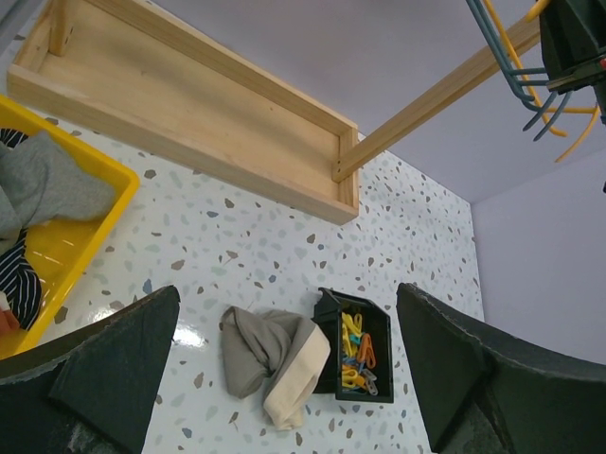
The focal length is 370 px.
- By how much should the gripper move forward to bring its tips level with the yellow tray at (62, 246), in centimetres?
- About 20.6 cm
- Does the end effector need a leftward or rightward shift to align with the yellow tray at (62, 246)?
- Left
